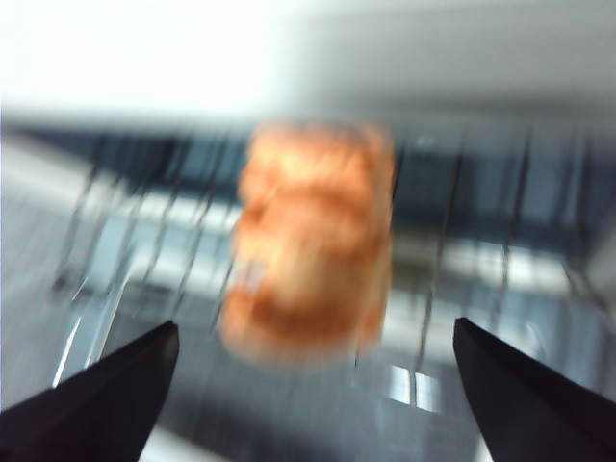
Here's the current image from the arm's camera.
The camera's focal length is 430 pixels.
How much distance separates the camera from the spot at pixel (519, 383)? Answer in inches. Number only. 3.4
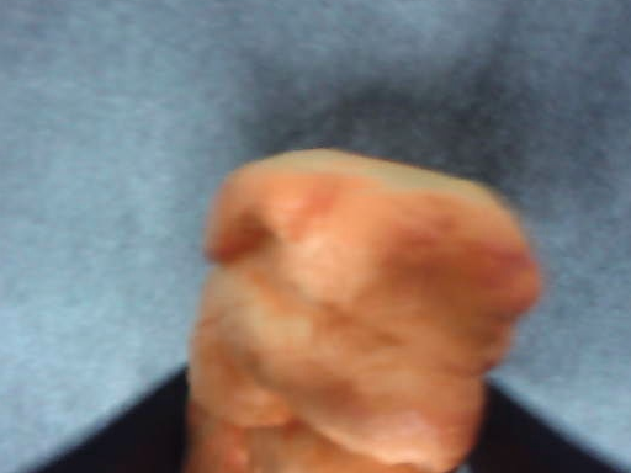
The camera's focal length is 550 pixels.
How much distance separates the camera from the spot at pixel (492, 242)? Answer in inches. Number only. 3.1
